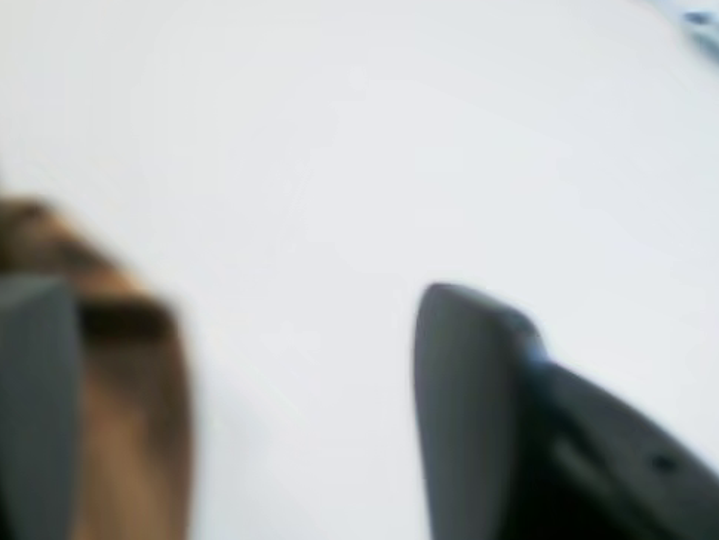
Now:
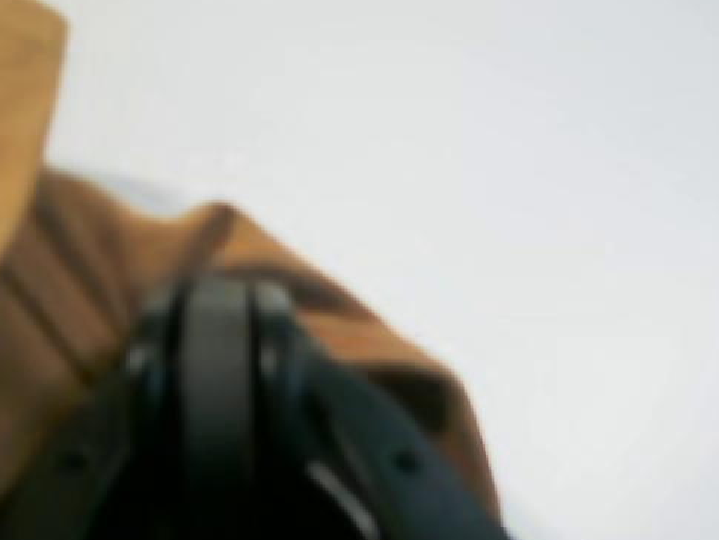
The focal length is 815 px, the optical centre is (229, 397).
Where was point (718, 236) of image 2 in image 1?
[409, 250]
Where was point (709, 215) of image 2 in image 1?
[405, 238]
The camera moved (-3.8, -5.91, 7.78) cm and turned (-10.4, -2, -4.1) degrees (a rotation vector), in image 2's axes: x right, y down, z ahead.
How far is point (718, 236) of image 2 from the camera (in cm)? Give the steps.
In image 1: (409, 250)
Lens distortion: small
Without the rotation = (409, 250) rotated by (10.4, 2, 4.1) degrees = (465, 104)
Disparity in x = 465 - 718 = -253 px
Pixels from centre = 465 - 229 = 236 px
Depth = (focal length · move right - pixels from centre · move ahead) / disparity = (815 · (-3.8) - 236 · 7.78) / (-253) = (-3097 - 1836.08) / (-253) = -4933.08 / (-253) = 19.5 cm
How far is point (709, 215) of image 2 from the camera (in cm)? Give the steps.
In image 1: (405, 238)
Lens distortion: small
Without the rotation = (405, 238) rotated by (10.4, 2, 4.1) degrees = (462, 90)
Disparity in x = 462 - 709 = -247 px
Pixels from centre = 462 - 229 = 233 px
Depth = (focal length · move right - pixels from centre · move ahead) / disparity = (815 · (-3.8) - 233 · 7.78) / (-247) = (-3097 - 1812.74) / (-247) = -4909.74 / (-247) = 19.9 cm
